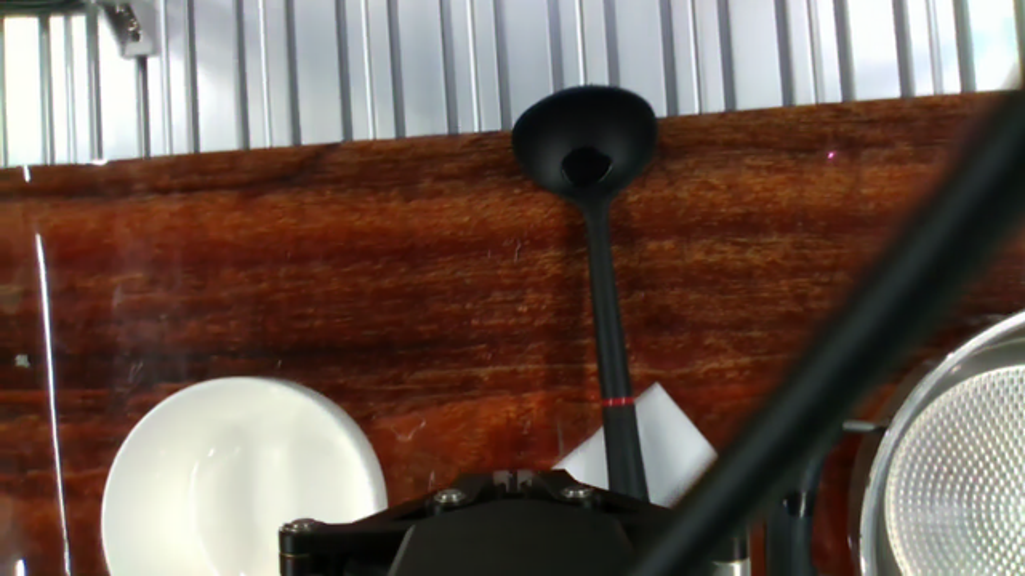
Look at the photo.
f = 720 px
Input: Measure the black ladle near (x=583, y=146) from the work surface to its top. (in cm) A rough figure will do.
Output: 5 centimeters
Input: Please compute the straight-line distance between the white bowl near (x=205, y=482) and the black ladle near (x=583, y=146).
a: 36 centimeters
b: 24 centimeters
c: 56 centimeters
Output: a
